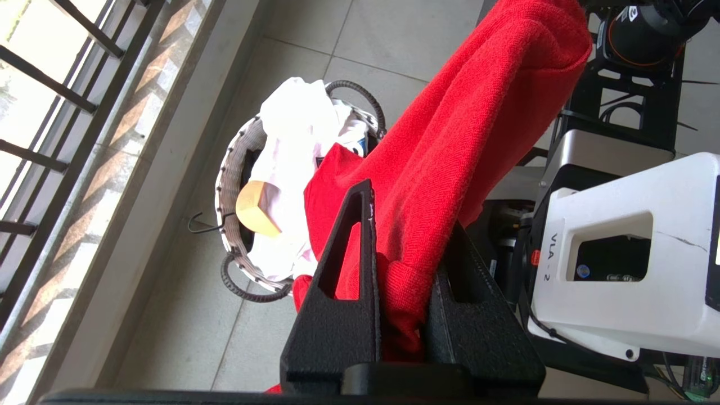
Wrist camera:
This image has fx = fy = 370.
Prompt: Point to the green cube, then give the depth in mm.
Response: No green cube in view, so I can't say.

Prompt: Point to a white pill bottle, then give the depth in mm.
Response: I don't see a white pill bottle.

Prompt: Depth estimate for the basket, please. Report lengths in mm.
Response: Estimated at 718 millimetres.

